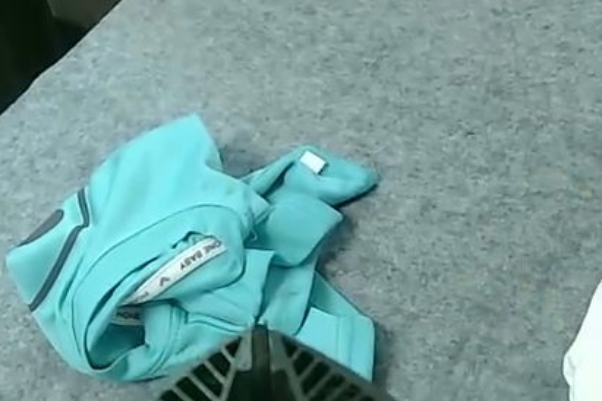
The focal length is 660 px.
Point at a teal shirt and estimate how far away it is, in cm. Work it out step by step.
Position in the image: (172, 255)
Edge pixels: (13, 248), (321, 248)
Span in pixels = 321 − 13 = 308 px
Actual span ≈ 16.0 cm
Depth = focal length × actual span ÷ span in pixels = 660 × 16.0 ÷ 308 = 34.3 cm
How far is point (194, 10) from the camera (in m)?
0.51
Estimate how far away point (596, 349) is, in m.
0.29
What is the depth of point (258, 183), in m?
0.38
